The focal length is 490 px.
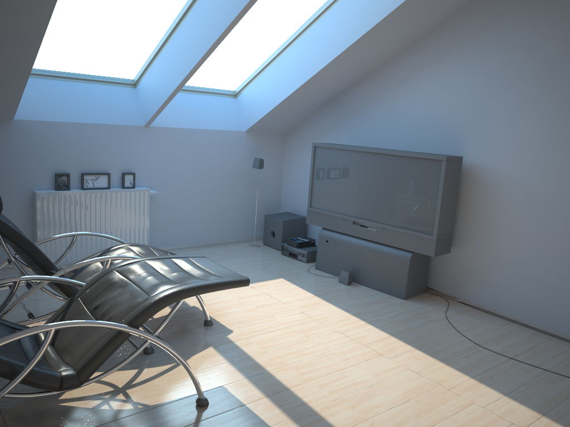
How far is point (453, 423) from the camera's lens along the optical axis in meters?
2.86

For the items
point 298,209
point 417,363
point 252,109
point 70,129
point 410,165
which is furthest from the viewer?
point 298,209

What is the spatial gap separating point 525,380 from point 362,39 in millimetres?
3363

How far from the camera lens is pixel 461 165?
4.71 meters

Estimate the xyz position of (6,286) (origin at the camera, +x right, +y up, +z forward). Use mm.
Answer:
(-2084, -544, 3700)

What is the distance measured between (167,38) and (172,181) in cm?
170

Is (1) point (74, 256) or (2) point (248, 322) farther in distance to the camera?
(1) point (74, 256)

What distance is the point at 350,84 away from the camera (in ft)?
19.2

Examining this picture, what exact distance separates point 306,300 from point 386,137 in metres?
2.10

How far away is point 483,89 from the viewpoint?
461cm

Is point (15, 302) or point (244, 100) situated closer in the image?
point (15, 302)

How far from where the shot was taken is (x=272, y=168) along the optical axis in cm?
689

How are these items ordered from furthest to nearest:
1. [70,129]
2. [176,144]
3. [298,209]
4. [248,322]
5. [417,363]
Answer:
[298,209], [176,144], [70,129], [248,322], [417,363]

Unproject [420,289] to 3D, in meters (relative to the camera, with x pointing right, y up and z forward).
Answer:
(1.39, -0.79, 5.07)

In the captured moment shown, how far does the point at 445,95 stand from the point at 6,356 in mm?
4322

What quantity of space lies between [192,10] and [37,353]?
3.48 m

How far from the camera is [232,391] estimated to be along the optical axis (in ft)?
9.95

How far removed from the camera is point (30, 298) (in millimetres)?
4273

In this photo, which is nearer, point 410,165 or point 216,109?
point 410,165

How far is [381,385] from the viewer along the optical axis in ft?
10.6

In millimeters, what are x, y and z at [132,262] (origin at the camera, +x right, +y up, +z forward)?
(-977, -311, 3156)

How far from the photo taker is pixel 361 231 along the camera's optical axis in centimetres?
526

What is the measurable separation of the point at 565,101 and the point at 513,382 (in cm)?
231
